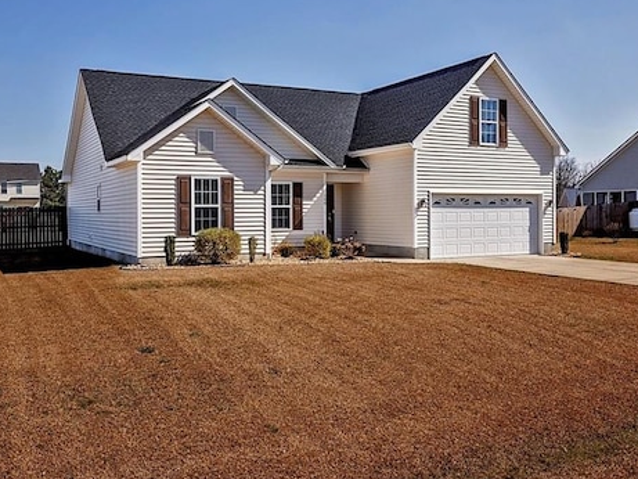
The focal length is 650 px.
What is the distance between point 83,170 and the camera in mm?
23577

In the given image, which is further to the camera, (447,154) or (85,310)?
(447,154)

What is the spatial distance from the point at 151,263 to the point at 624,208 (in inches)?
1141

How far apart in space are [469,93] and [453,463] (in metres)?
17.2

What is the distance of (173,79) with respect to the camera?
23039 millimetres

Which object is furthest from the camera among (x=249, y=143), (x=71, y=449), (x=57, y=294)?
(x=249, y=143)

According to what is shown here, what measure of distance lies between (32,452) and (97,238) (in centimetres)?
1738

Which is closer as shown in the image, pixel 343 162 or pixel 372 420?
pixel 372 420

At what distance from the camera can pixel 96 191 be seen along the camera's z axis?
21.7 meters

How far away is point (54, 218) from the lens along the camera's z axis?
1072 inches

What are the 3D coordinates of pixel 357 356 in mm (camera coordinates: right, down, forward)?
(473, 1428, 7999)

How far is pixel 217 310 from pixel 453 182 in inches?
469

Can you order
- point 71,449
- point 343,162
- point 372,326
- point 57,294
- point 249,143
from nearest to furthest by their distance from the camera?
point 71,449, point 372,326, point 57,294, point 249,143, point 343,162

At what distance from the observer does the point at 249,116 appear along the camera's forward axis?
20429 millimetres

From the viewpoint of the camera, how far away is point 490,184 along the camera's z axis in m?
21.3

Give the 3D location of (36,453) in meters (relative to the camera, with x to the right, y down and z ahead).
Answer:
(-2.24, 1.69, 5.14)

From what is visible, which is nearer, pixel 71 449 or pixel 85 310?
pixel 71 449

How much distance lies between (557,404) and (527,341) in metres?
2.36

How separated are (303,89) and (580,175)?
6283cm

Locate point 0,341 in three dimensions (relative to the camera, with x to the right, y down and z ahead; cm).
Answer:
(-421, 134, 852)

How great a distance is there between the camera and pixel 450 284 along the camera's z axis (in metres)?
13.7

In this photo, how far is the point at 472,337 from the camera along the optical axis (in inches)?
354

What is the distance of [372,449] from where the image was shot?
17.7 feet
